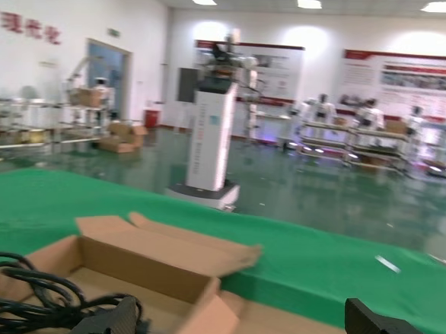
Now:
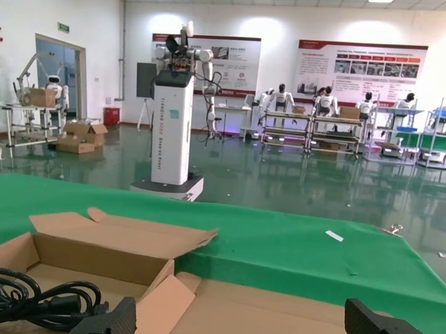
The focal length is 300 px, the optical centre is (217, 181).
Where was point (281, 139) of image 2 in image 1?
[320, 151]
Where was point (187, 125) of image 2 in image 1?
[226, 132]
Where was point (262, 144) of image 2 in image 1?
[299, 155]
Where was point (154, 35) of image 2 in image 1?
[197, 41]
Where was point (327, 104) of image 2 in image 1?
[371, 117]
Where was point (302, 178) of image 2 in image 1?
[339, 192]
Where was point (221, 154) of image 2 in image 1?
[256, 162]
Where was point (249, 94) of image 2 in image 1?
[288, 103]
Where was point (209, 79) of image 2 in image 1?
[251, 87]
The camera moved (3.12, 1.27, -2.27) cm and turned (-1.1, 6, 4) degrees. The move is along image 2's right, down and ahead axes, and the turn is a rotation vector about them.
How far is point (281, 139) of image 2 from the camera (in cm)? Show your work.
Match in image 1: (320, 151)
Lens distortion: small
Without the rotation = (320, 151) rotated by (1.1, -6, -4) degrees = (284, 140)
Parallax in x = 284 − 281 = 3 px, too small to triangulate
Estimated depth ≈ 613.3 cm
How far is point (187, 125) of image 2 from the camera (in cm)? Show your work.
Match in image 1: (226, 132)
Lens distortion: small
Without the rotation = (226, 132) rotated by (1.1, -6, -4) degrees = (191, 127)
Parallax in x = 191 − 187 = 4 px, too small to triangulate
Estimated depth ≈ 252.0 cm
